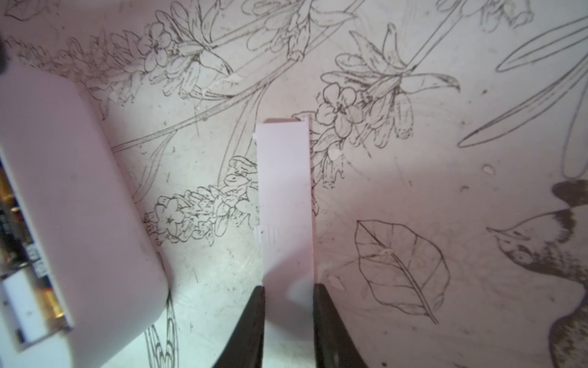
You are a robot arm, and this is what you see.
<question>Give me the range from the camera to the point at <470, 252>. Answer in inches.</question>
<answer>It's about 3.3 in away.</answer>
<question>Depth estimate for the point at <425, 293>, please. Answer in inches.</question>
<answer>Its depth is about 3.5 in.</answer>
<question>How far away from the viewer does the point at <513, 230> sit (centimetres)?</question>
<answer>It's roughly 8.1 cm from the lens.</answer>
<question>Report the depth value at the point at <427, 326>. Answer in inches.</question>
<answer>The camera is 3.5 in from the point at <427, 326>.</answer>
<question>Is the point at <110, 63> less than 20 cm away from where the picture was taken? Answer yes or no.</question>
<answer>yes</answer>
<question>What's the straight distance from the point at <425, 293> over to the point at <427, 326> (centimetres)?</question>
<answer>Around 1.4 cm, point to point.</answer>
